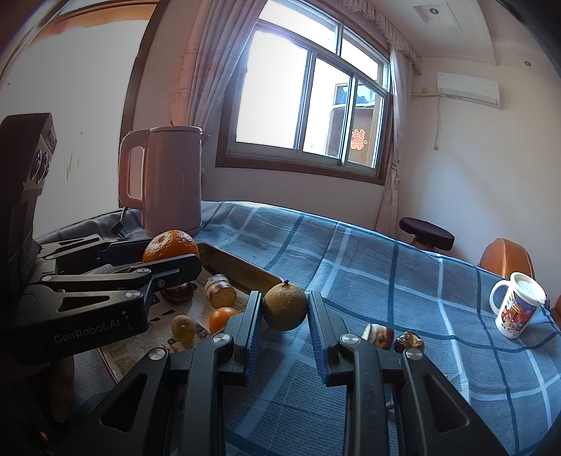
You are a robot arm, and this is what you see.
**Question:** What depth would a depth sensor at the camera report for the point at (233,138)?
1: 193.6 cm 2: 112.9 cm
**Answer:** 2

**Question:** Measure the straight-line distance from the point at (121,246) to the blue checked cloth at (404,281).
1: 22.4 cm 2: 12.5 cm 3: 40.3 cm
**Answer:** 3

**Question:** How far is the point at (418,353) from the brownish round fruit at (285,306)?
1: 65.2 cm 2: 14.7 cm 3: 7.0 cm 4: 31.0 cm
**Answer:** 3

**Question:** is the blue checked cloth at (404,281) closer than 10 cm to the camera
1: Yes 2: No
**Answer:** 2

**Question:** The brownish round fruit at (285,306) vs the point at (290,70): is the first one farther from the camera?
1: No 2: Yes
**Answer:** 1

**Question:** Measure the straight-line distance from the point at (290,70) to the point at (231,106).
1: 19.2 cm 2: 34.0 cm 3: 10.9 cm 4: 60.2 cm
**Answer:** 4

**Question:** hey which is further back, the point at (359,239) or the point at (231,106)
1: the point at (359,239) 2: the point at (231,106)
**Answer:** 2

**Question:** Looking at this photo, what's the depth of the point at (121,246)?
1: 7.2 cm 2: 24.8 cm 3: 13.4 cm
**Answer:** 3

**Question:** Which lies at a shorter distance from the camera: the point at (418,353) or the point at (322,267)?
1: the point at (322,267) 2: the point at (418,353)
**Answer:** 2

